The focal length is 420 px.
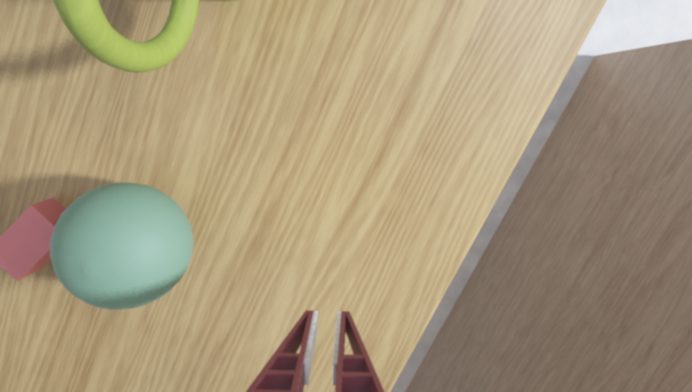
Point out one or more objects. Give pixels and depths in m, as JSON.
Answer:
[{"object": "ball", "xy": [121, 246], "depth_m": 0.163}, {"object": "block", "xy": [29, 239], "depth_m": 0.204}]

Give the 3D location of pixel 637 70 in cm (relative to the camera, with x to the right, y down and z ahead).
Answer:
(52.2, -22.4, 74.7)

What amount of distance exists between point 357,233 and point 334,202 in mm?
20

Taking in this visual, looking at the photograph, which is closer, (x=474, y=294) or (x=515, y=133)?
(x=515, y=133)

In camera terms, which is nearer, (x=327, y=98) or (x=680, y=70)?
(x=327, y=98)

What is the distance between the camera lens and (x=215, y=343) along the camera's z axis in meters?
0.232

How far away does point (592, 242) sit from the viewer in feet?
2.203

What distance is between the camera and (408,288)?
0.729 ft

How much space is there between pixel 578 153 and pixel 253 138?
2.591 feet

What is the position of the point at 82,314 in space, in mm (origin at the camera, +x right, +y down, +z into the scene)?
(-145, 65, 230)

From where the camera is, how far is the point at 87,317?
0.754 feet

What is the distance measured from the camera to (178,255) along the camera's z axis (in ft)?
0.593

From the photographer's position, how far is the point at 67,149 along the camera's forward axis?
209 mm

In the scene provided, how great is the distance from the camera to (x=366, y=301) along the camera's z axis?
0.224 metres

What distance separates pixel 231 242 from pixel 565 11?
7.67 inches

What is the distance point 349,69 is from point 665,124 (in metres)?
0.646

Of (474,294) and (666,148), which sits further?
(474,294)

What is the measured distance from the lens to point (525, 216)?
0.908 m
